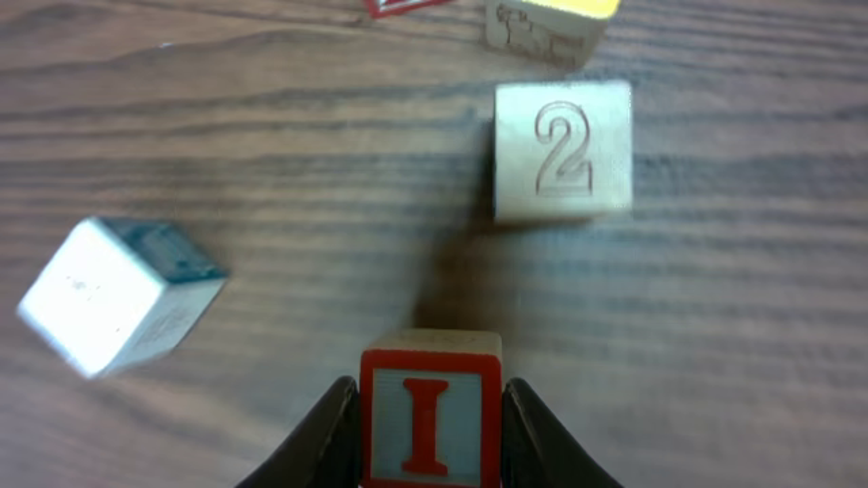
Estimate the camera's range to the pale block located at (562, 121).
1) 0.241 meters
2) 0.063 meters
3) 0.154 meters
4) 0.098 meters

4) 0.098 meters

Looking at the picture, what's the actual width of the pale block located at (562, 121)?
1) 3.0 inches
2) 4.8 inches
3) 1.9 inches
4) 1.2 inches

4) 1.2 inches

